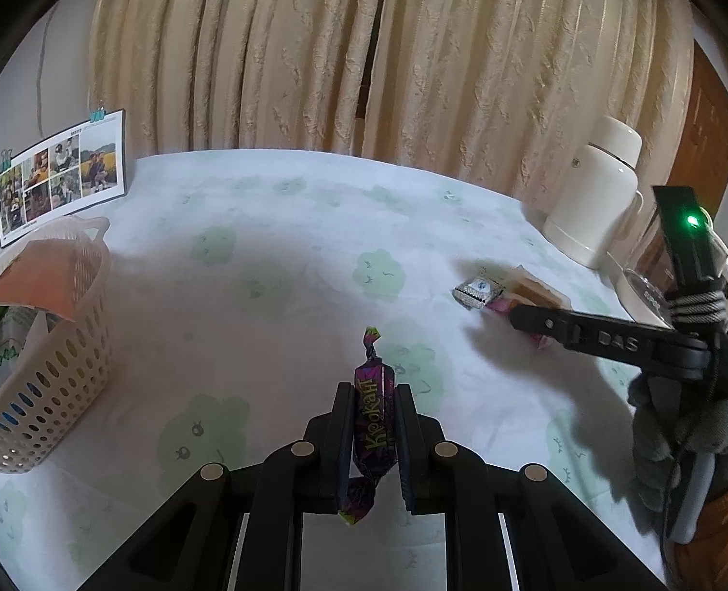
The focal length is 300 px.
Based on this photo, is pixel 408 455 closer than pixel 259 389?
Yes

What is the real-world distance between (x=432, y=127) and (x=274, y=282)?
2.745 feet

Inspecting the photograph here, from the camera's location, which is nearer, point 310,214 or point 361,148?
point 310,214

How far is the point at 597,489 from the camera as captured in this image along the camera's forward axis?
11.3 cm

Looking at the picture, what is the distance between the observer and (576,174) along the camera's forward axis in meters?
0.341

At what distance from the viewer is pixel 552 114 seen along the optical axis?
0.668m

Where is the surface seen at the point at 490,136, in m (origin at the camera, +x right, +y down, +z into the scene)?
(0.412, -0.535, 0.822)

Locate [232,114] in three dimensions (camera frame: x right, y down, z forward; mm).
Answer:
(-378, -526, 678)

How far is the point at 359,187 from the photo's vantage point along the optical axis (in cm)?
40.7

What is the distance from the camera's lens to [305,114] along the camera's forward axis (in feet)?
2.335

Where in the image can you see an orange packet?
[36, 282]

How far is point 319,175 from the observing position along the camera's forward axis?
41.3 cm

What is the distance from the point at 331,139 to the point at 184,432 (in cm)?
83.8

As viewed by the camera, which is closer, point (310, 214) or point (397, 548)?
point (397, 548)

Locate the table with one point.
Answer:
[284, 287]

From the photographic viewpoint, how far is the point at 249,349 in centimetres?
16.8

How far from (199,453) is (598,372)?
30.0 centimetres

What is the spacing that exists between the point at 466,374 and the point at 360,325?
0.254ft

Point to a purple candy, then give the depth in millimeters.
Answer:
[373,420], 102 millimeters

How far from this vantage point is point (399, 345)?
0.192 m
